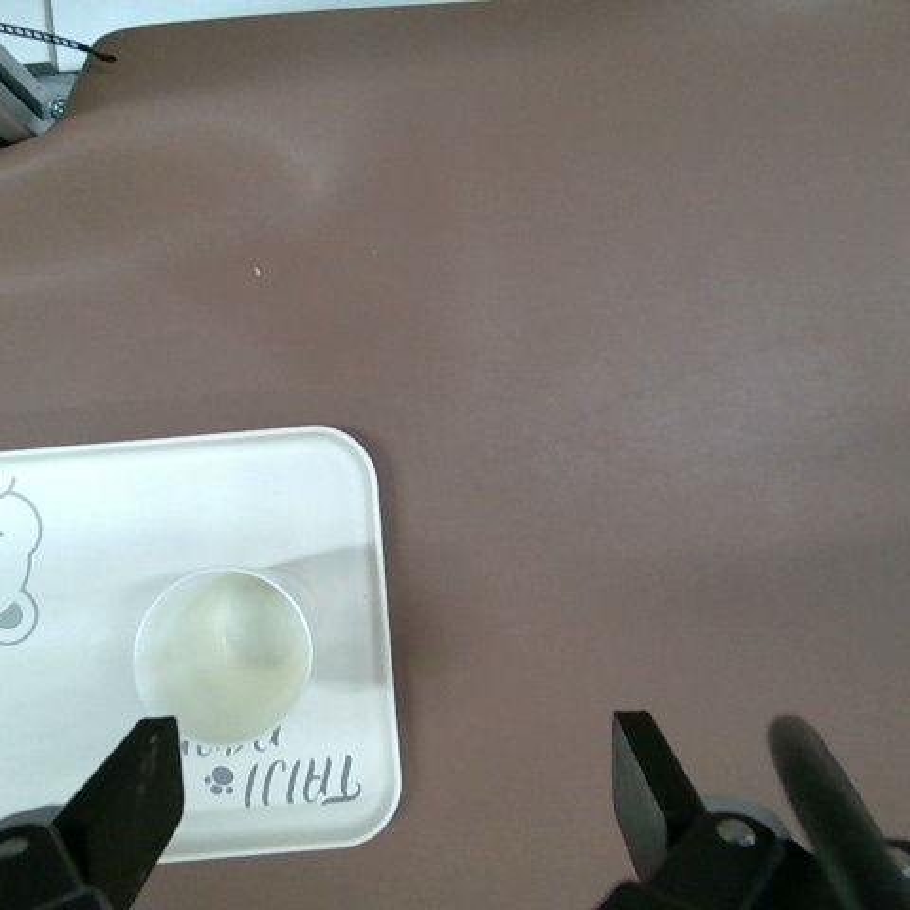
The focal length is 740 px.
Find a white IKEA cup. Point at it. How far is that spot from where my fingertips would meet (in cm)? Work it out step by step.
Where the fingertips would meet: pixel (395, 725), depth ~ 16.4 cm
White IKEA cup: pixel (222, 655), depth ~ 39.5 cm
Forward = object depth - fingertip depth = 39.5 - 16.4 = 23.1 cm
Right of the fingertips ~ -10.9 cm
Down from the fingertips ~ 4.7 cm
Distance = sqrt(forward**2 + right**2 + down**2) = sqrt(23.1**2 + (-10.9)**2 + 4.7**2) = 26.0 cm
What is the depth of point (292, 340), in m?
0.41
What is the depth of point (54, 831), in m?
0.11
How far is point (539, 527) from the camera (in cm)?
40.1
